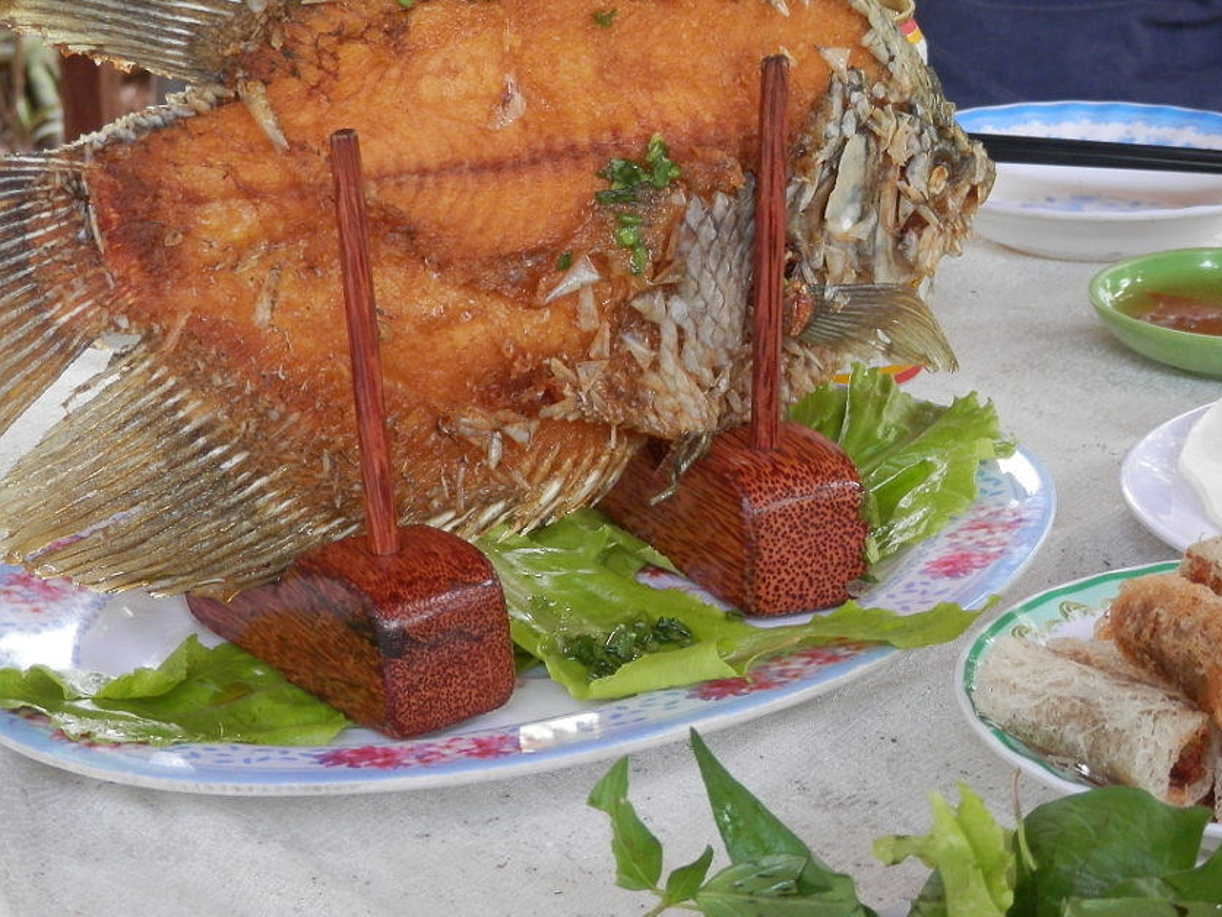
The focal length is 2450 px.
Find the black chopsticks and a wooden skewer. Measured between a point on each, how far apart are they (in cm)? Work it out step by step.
Black chopsticks: pixel (1202, 160), depth ≈ 97.0 cm
Wooden skewer: pixel (380, 581), depth ≈ 70.3 cm
Offset in the image plane ≈ 32.1 cm
Depth offset = 97.0 − 70.3 = 26.7 cm
Total distance = √(offset in the image plane² + depth offset²) = √(32.1² + 26.7²) = 41.8 cm
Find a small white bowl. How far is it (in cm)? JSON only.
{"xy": [1113, 193], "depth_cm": 107.3}
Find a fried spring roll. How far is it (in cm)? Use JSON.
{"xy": [1098, 718], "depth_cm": 65.3}
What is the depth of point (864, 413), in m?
0.875
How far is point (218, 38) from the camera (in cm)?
72.8
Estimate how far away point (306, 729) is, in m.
0.701
